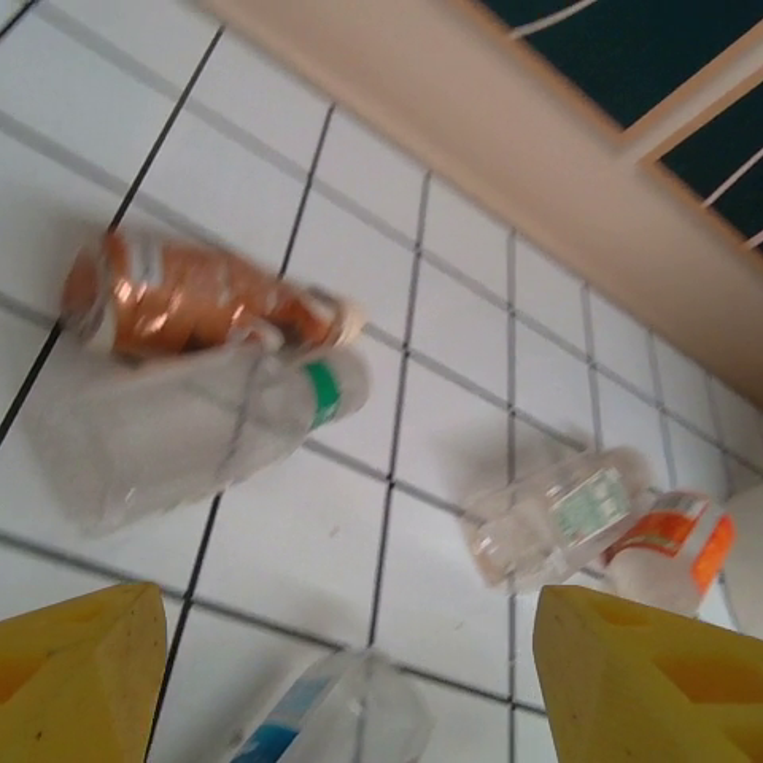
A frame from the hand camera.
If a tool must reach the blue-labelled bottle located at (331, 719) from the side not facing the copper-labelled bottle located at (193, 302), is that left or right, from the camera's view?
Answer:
right
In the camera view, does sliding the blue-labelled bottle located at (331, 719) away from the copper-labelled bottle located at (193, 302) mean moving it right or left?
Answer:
right
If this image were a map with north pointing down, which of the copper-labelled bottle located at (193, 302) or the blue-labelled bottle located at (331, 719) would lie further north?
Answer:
the blue-labelled bottle
